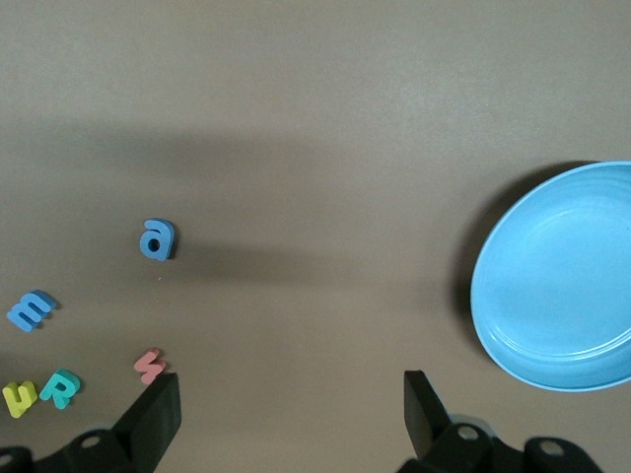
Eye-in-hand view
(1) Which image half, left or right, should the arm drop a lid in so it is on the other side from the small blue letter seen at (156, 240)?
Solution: right
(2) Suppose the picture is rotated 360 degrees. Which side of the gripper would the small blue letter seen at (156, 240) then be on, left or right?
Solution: left
